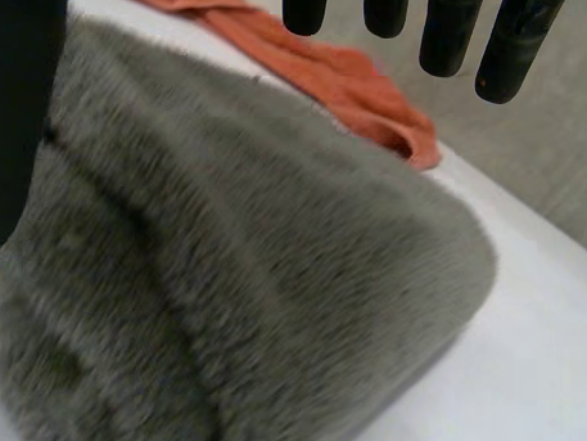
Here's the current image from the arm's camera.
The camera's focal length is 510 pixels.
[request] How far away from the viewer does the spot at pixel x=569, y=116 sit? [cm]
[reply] 64.6
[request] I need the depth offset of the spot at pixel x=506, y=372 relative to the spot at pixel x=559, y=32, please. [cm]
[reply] -39.2
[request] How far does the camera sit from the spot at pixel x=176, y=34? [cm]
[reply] 49.8
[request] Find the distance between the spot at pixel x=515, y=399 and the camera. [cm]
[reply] 24.1
